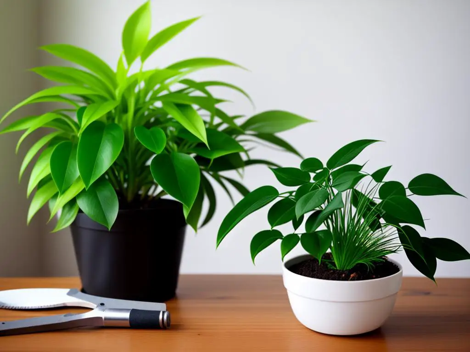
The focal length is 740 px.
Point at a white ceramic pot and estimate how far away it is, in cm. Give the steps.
Location: (340, 301)
Edge pixels: (288, 295), (393, 305)
Span in pixels = √((393 - 288)² + (305 - 295)²) = 105 px
Real span ≈ 12.1 cm
Distance from the camera = focal length × real span / span in pixels = 740 × 12.1 / 105 = 85.3 cm
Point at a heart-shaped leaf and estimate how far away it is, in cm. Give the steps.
Location: (98, 150)
Edge pixels: (83, 182), (111, 123)
Span in pixels = √((111 - 83)² + (182 - 123)²) = 65 px
Real span ≈ 7.7 cm
Distance from the camera = focal length × real span / span in pixels = 740 × 7.7 / 65 = 87.7 cm
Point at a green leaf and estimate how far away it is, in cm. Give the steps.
Location: (201, 63)
Edge pixels: (166, 67), (243, 67)
Span in pixels = 243 - 166 = 77 px
Real span ≈ 10.3 cm
Distance from the camera = focal length × real span / span in pixels = 740 × 10.3 / 77 = 99.0 cm
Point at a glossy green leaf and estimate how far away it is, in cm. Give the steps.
Location: (83, 60)
Edge pixels: (46, 45), (114, 77)
Span in pixels = √((114 - 46)² + (77 - 45)²) = 75 px
Real span ≈ 9.7 cm
Distance from the camera = focal length × real span / span in pixels = 740 × 9.7 / 75 = 95.7 cm
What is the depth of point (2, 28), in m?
1.20
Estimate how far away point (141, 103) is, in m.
0.96
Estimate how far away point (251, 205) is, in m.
0.86
